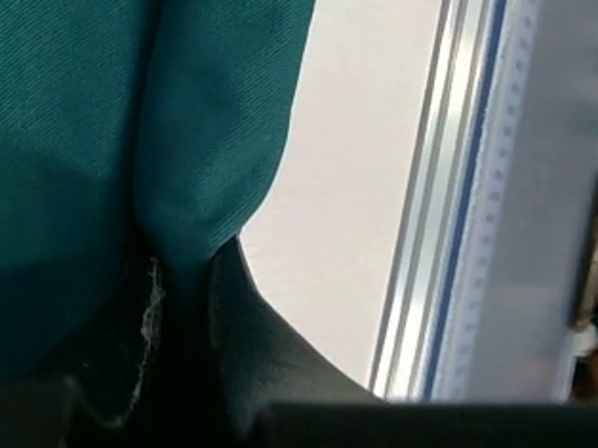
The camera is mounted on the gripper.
Input: Now find how far the spot at pixel (398, 311) is from the spot at pixel (305, 145). (in inches)
Output: 4.6
Input: If you measured straight from the spot at pixel (343, 431) to the spot at pixel (166, 182) with a ruler, what would you get (inches)?
Output: 4.0
Input: What's the distance from my viewpoint to the spot at pixel (210, 170) (inches)?
Output: 5.2
Input: Length of the straight line joining the spot at pixel (216, 56) and the spot at pixel (8, 92) (inches)?
Output: 1.5
